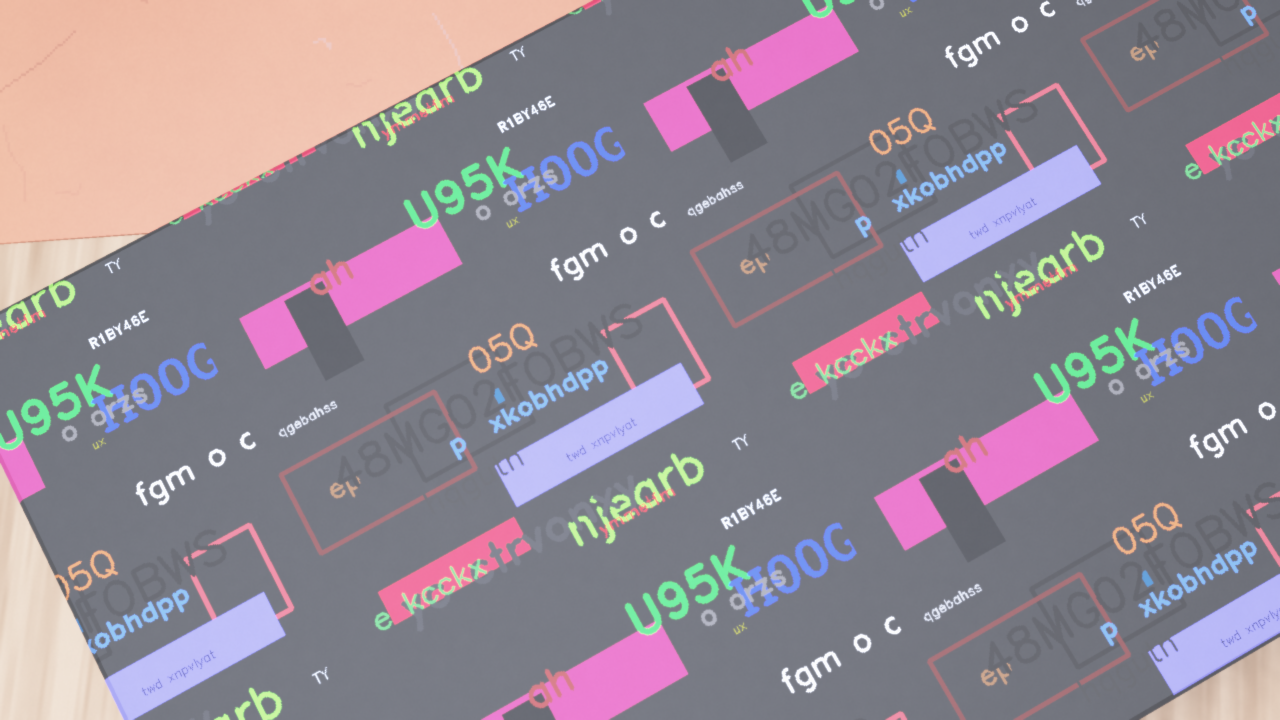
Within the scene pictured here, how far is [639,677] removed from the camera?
7.55 inches

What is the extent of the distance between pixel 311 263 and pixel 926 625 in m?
0.09

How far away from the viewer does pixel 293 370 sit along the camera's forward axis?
199mm

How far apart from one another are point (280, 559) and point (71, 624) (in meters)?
0.07

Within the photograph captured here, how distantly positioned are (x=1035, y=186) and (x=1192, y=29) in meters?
0.03

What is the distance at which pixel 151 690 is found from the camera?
0.19 metres

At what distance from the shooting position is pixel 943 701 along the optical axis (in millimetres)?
191

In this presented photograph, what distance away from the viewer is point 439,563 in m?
0.20

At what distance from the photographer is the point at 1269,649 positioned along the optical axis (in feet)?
0.79

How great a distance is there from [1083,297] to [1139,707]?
53mm

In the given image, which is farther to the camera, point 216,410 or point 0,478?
point 0,478

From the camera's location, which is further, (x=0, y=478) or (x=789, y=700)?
(x=0, y=478)

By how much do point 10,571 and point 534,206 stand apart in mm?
110

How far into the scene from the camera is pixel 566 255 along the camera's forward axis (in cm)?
20.2

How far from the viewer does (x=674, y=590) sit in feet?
0.64

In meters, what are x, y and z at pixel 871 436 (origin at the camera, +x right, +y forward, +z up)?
(0.030, 0.197, -0.010)

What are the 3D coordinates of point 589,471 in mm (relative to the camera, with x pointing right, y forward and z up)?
(-6, 197, -14)

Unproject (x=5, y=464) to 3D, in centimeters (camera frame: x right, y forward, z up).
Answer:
(-8.2, 19.7, -1.3)

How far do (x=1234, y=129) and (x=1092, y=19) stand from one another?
0.079 feet

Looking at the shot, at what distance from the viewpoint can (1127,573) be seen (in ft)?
0.64

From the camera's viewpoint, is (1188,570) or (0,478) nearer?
(1188,570)
